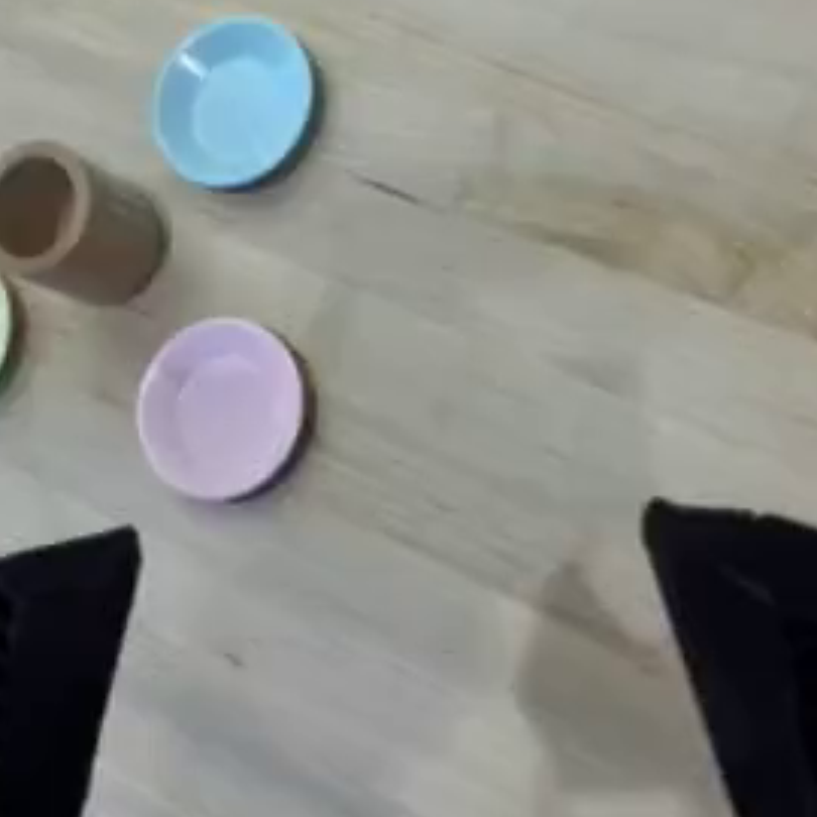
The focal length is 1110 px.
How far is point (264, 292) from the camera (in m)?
0.487
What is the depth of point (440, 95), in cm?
47.2
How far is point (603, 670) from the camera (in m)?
0.421
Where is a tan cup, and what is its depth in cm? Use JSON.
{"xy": [71, 231], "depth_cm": 45.4}
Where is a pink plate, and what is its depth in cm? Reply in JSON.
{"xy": [225, 403], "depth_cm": 48.0}
